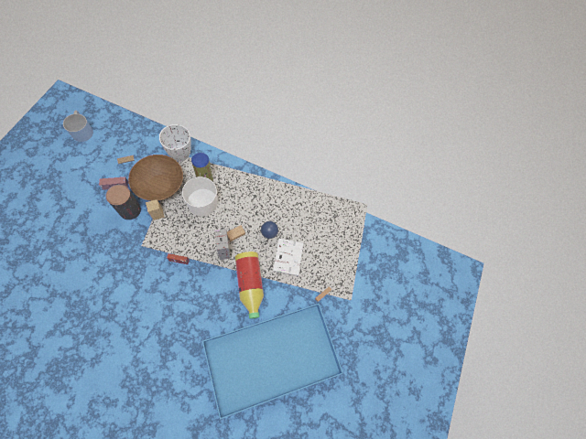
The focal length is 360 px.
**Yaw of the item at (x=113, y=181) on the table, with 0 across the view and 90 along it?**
9°

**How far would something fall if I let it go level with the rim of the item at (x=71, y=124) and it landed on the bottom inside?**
56 mm

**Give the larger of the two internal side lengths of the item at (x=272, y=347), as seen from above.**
341 mm

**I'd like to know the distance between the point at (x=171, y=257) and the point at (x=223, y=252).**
157 mm

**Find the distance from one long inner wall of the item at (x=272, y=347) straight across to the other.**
196 mm

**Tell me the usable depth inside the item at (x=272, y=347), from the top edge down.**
30 mm

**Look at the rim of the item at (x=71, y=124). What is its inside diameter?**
68 mm

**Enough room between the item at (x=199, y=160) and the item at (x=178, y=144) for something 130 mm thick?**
No

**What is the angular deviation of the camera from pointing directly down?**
23°

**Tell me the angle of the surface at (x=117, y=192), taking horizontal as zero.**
0°

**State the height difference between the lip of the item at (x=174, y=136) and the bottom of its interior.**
92 mm

